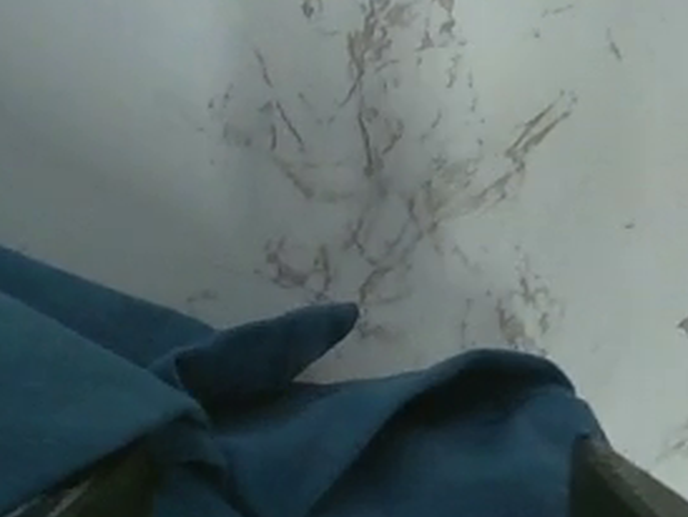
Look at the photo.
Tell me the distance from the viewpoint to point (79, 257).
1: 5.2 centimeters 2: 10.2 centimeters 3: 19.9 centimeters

3: 19.9 centimeters

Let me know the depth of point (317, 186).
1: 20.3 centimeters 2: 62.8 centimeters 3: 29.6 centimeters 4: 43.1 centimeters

1: 20.3 centimeters

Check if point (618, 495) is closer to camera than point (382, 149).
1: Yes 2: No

1: Yes

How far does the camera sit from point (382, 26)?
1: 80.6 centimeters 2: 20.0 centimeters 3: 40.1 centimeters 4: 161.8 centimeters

2: 20.0 centimeters

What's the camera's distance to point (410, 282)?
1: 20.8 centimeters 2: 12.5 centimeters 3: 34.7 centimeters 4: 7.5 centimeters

1: 20.8 centimeters

